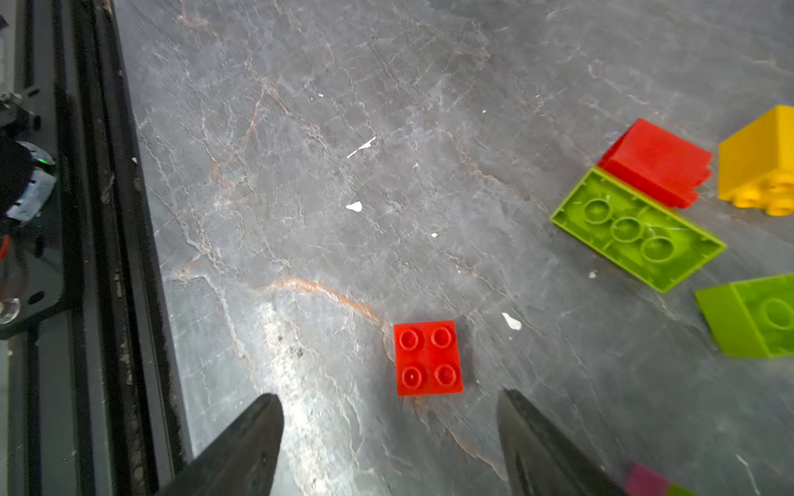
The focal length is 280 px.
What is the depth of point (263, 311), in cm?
17.2
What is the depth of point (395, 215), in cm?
18.3
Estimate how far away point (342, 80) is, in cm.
22.4
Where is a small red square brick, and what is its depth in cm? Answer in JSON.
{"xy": [428, 357], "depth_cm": 13.8}
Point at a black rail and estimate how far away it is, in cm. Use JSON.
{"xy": [86, 258], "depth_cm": 19.1}
